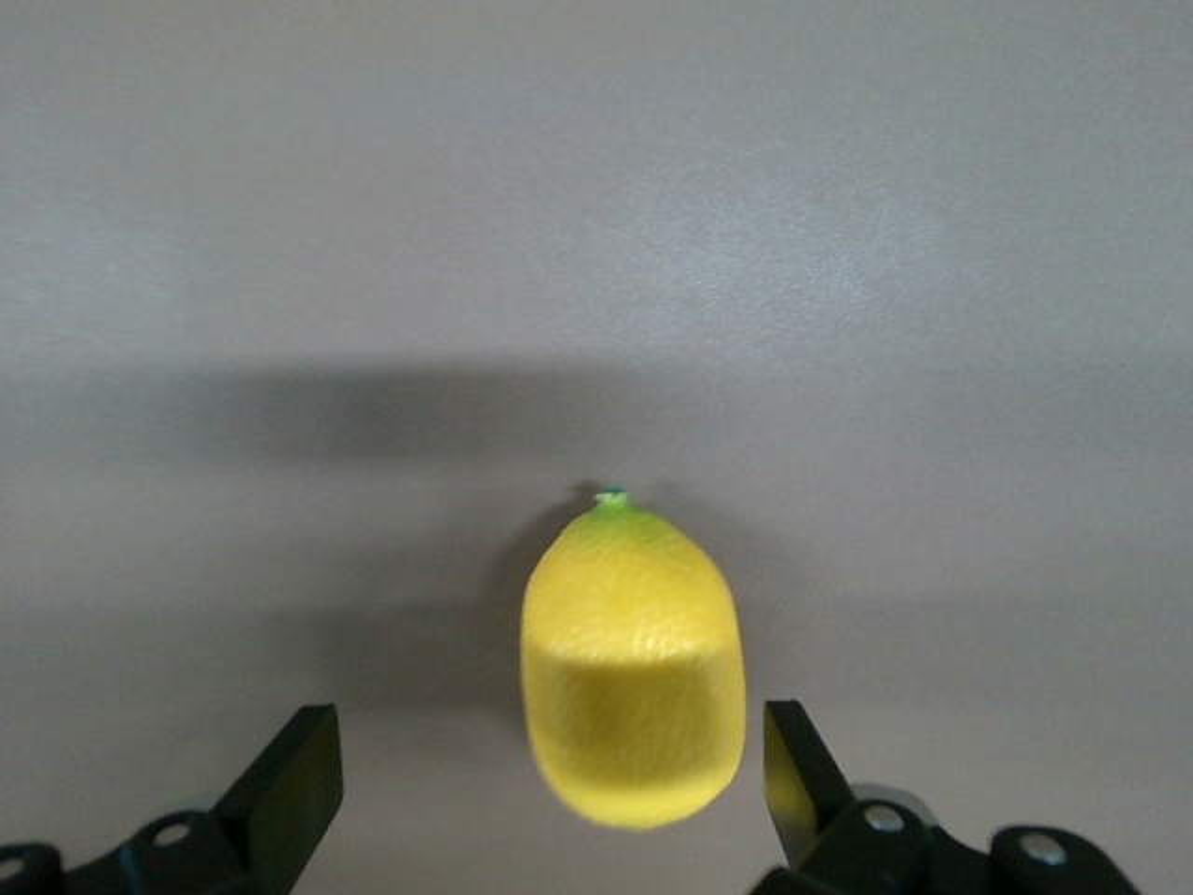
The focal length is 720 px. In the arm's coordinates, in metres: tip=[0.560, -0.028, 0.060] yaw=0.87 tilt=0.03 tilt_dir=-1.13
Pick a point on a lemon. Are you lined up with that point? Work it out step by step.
Lemon: pixel (630, 644)
Spot straight below the gripper: (556, 688)
Error right in the image: about 0.017 m
Error up in the image: about 0.012 m
Image right, in the arm's axes = (cos(yaw), sin(yaw)) = (cos(0.87), sin(0.87)) = (0.645, 0.764)
Image up, in the arm's axes = (-sin(yaw), cos(yaw)) = (-0.764, 0.645)
Move = error right * image right + error up * image up = 0.017 * (0.645, 0.764) + 0.012 * (-0.764, 0.645) = (0.002, 0.021) m
New position = tip + move = (0.560, -0.028) + (0.002, 0.021) = (0.562, -0.007) m
Distance to move = sqrt(0.002^2 + 0.021^2) = 0.021 m
Lined up (within 0.02 m)? 0.021 >= 0.02, so no
